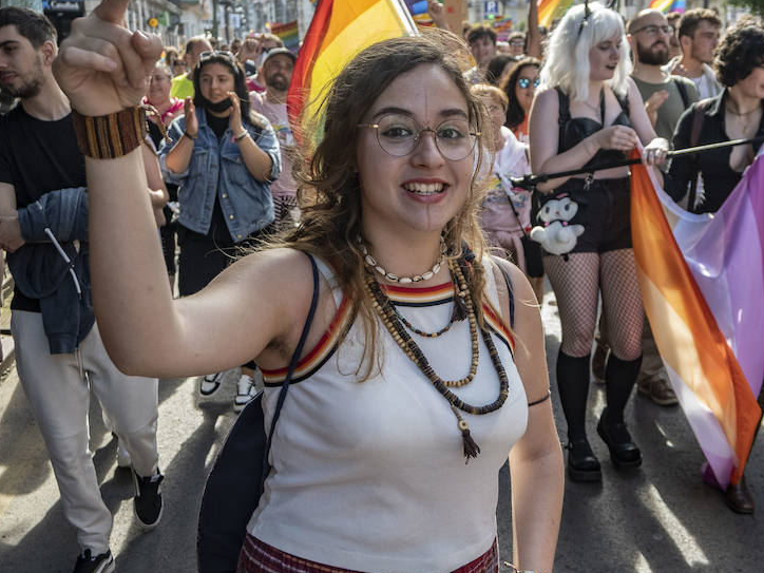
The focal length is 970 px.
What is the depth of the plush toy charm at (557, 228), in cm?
446.3
